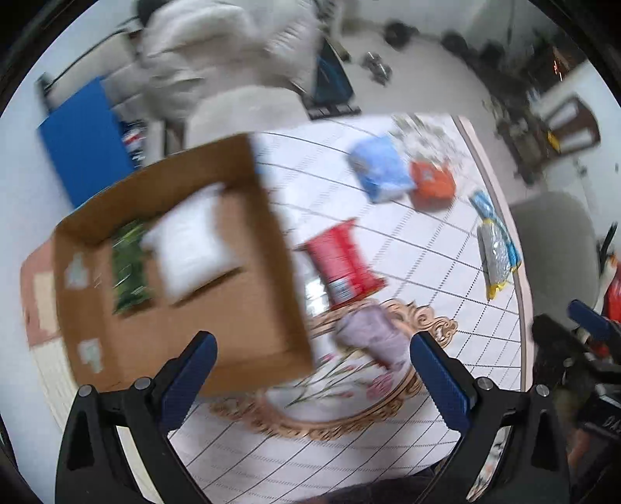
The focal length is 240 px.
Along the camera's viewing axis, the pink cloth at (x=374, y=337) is 0.278 m out.
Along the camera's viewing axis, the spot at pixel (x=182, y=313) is 0.285 m out.
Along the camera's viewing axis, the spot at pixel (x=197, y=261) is 0.240 m out.
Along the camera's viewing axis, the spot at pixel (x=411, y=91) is 1.212 m out.
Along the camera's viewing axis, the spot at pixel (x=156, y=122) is 0.616 m out.
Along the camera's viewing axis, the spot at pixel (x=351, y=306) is 0.310 m out.
